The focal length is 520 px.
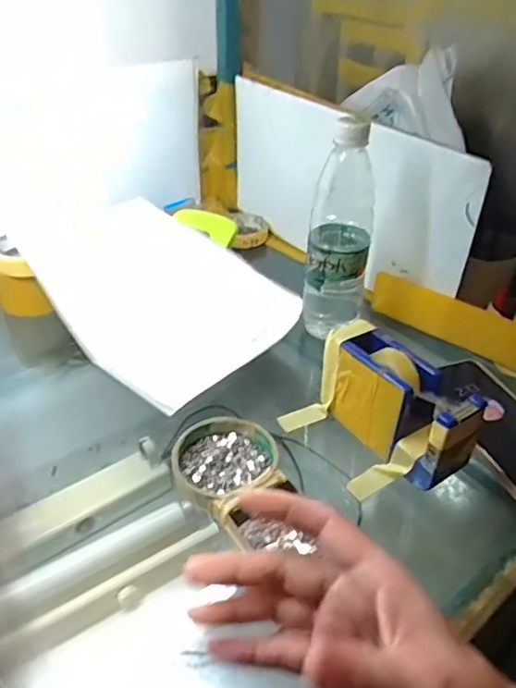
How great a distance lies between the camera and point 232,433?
454 mm

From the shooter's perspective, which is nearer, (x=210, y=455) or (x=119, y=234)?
(x=210, y=455)

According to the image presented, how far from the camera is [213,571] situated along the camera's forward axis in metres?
0.251

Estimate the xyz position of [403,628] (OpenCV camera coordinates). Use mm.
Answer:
(63, 123, 227)

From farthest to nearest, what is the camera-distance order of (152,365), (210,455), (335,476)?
(335,476)
(152,365)
(210,455)

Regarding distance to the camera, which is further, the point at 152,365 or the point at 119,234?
the point at 119,234

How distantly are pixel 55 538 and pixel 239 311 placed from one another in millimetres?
314

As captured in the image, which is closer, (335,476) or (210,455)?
(210,455)

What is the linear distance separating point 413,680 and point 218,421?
0.274 meters

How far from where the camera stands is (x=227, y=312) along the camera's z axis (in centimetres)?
59.1

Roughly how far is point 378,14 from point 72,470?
0.738 m

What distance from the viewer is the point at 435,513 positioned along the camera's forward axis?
662 mm

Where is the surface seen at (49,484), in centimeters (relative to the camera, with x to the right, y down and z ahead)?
(-25.2, 16.9, 63.2)

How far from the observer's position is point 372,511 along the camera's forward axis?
0.709 meters

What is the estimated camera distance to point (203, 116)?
2.671 feet

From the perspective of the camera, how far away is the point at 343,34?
78.4 cm

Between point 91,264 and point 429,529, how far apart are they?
1.748 ft

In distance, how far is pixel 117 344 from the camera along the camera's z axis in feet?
1.835

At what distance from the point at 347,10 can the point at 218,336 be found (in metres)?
0.552

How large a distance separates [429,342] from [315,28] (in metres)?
0.577

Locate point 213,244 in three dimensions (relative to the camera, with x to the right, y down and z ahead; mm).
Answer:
(-57, -126, 662)

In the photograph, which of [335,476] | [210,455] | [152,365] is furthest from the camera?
[335,476]

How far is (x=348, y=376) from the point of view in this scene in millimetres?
450
